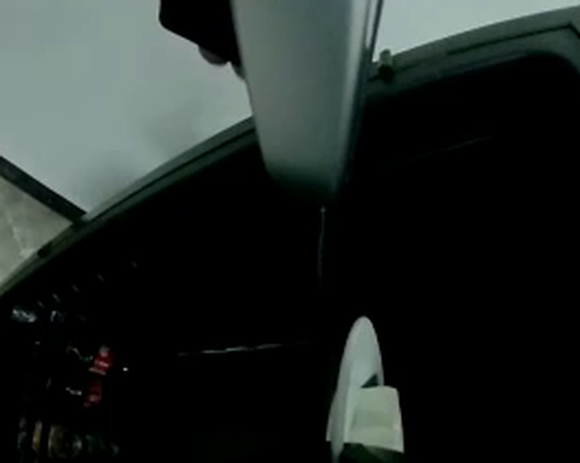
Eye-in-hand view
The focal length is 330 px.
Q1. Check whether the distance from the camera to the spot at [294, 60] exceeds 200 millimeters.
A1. No.

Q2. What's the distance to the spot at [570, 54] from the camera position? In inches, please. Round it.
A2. 4 inches.

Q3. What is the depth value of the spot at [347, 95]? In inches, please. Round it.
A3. 3 inches.

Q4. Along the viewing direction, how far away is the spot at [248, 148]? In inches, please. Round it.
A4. 7 inches.

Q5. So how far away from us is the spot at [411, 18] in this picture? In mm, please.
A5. 423 millimeters.

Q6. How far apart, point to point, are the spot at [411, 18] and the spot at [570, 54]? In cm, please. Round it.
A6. 39 centimeters.

